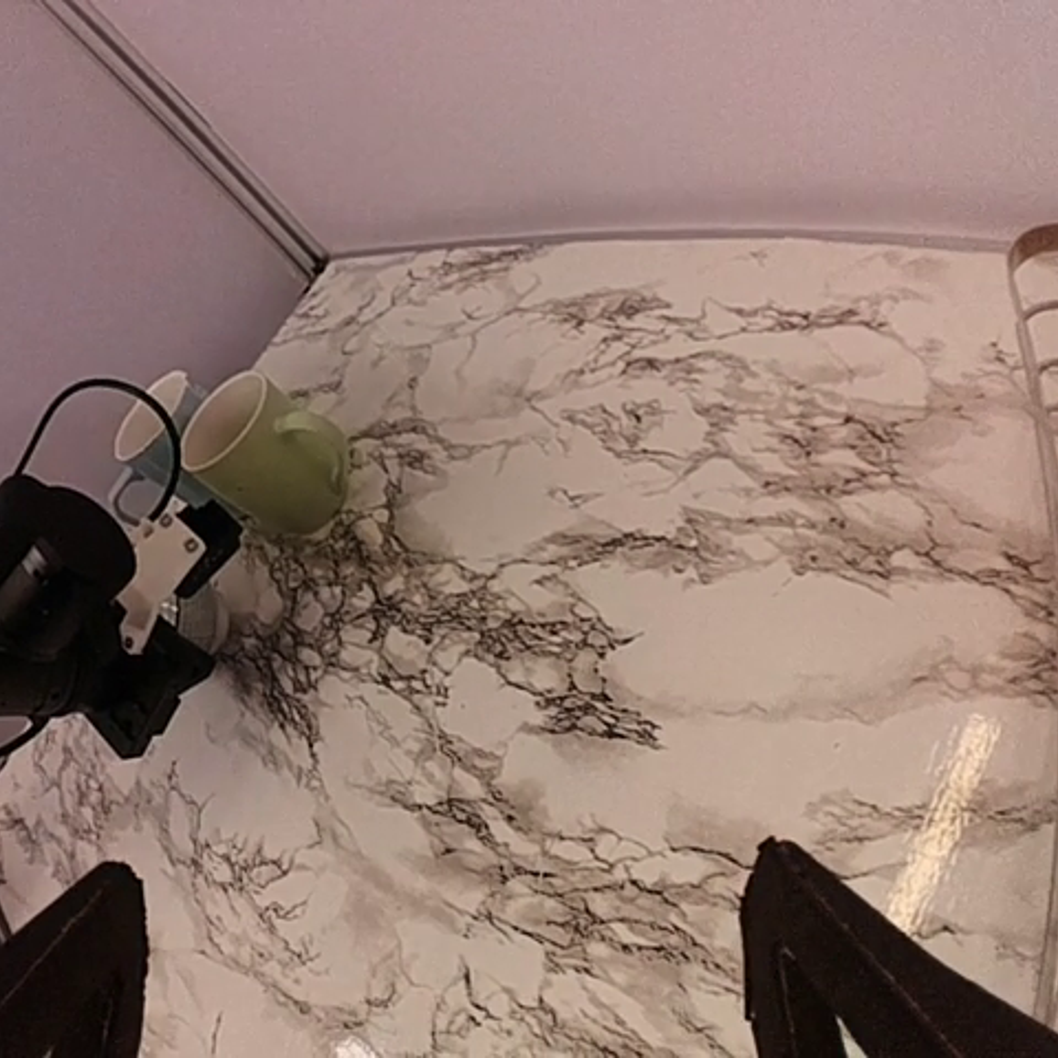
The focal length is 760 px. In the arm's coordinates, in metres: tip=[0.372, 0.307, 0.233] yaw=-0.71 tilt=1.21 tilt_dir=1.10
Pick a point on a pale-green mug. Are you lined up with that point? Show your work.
Pale-green mug: at (270, 457)
Where the gripper would land if lowered straight down: (749, 971)
Error right in the image ≈ -0.209 m
Error up in the image ≈ 0.317 m
Image right, in the arm's axes = (cos(yaw), sin(yaw)) = (cos(-0.71), sin(-0.71)) = (0.758, -0.652)
Image up, in the arm's axes = (-sin(yaw), cos(yaw)) = (0.652, 0.758)
Move = error right × image right + error up × image up = -0.209 × (0.758, -0.652) + 0.317 × (0.652, 0.758) = (0.048, 0.377) m
New position = tip + move = (0.372, 0.307) + (0.048, 0.377) = (0.420, 0.684) m
Length of the move = √(0.048² + 0.377²) = 0.380 m
Lined up (within 0.02 m)? 0.380 ≥ 0.02, so no
